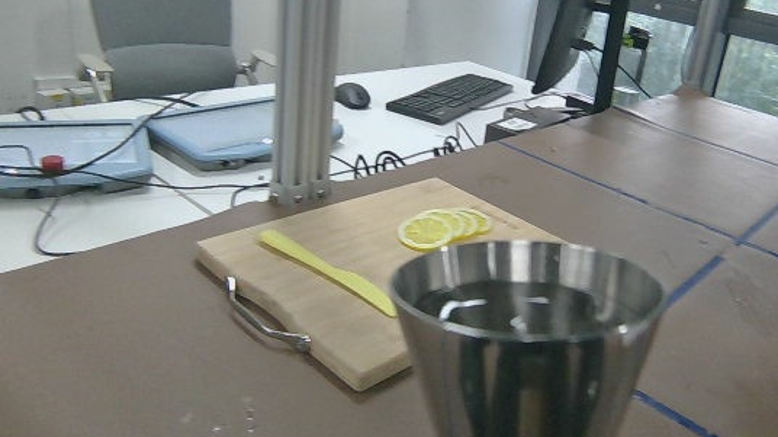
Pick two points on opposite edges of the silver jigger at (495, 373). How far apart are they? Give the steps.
True span ≈ 3.6 cm
Edges: (415, 373), (639, 373)
Span in pixels = 639 − 415 = 224 px
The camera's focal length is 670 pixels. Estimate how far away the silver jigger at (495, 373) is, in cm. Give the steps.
Depth = focal length × true span ÷ span in pixels = 670 × 3.6 ÷ 224 = 10.8 cm
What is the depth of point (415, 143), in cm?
132.9
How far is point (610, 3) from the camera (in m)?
1.430
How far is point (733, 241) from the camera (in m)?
0.865
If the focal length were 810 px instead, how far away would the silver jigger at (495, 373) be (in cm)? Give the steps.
Depth = focal length × true span ÷ span in pixels = 810 × 3.6 ÷ 224 = 13.0 cm
